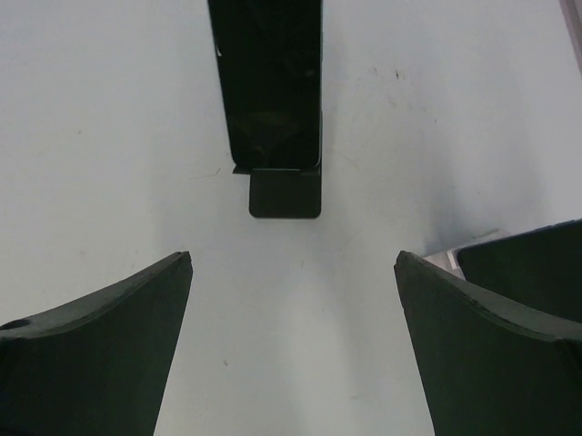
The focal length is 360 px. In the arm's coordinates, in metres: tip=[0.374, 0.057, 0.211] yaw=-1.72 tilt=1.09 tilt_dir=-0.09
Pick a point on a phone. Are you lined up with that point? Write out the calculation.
Phone: at (267, 40)
Spot straight below the gripper: (318, 278)
Offset right in the image ≈ -0.022 m
Offset up in the image ≈ 0.147 m
Image right, in the arm's axes = (cos(yaw), sin(yaw)) = (cos(-1.72), sin(-1.72)) = (-0.149, -0.989)
Image up, in the arm's axes = (-sin(yaw), cos(yaw)) = (0.989, -0.149)
Move = offset right × image right + offset up × image up = -0.022 × (-0.149, -0.989) + 0.147 × (0.989, -0.149) = (0.149, 0.000) m
Target = tip + move = (0.374, 0.057) + (0.149, 0.000) = (0.523, 0.057) m
Length of the move = √(0.149² + 0.000²) = 0.149 m
Lined up (within 0.02 m)? 0.149 ≥ 0.02, so no
